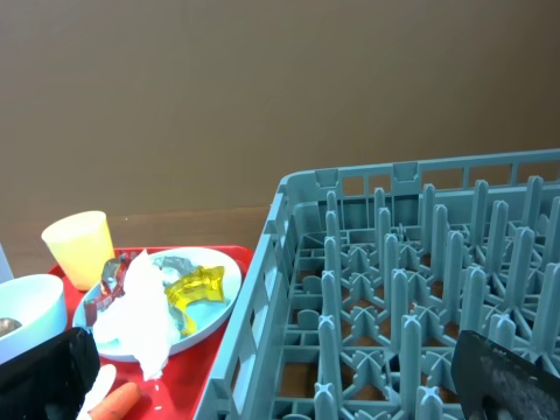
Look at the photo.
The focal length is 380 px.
<question>Relative to the white tissue, is the gripper positioned on the left or the right in this image?</question>
<answer>right</answer>
<question>which way do i move the gripper sideways to get away from the light blue plate near (x=209, y=313)?</question>
<answer>right</answer>
<question>If the gripper's fingertips can travel only 600 millimeters, is the yellow cup out of reach? (yes/no)</question>
<answer>no</answer>
<question>is the light blue bowl near (x=25, y=299) on the right or left of the robot hand in this shot?</question>
<answer>left</answer>
